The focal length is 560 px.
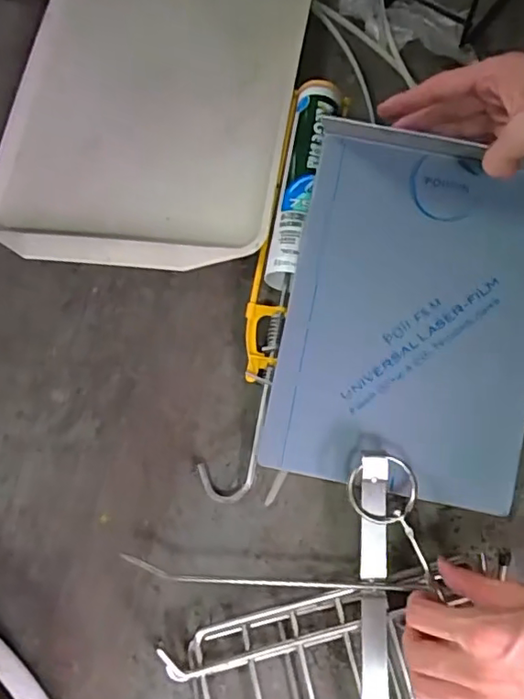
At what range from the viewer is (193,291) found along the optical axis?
563mm

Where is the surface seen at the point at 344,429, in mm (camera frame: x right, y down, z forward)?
(72, 69, 483)

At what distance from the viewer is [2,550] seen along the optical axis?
49.7 cm

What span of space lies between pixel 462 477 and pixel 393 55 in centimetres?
46.2

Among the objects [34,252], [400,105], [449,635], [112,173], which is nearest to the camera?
[449,635]

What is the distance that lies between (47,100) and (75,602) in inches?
20.31

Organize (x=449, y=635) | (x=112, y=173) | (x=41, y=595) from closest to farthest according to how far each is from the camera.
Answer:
1. (x=449, y=635)
2. (x=41, y=595)
3. (x=112, y=173)

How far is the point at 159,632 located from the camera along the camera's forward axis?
0.463m

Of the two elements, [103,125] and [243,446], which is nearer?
[243,446]

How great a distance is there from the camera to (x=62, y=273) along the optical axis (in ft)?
1.881

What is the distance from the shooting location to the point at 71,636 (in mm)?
471

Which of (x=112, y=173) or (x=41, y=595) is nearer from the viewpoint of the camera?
(x=41, y=595)

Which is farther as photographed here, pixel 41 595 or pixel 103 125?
pixel 103 125

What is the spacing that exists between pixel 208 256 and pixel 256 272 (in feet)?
0.156

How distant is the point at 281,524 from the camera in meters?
0.485

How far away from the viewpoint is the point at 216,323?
55.0 cm

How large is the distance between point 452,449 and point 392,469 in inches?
2.36

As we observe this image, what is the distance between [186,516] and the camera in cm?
49.2

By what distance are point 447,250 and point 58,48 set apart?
0.495 m

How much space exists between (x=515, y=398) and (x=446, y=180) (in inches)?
8.00

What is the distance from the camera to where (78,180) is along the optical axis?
2.002 ft

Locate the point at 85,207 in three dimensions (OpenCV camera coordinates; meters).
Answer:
(-0.183, -0.149, 0.598)

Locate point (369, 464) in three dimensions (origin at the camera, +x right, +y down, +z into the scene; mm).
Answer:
(88, 94, 454)
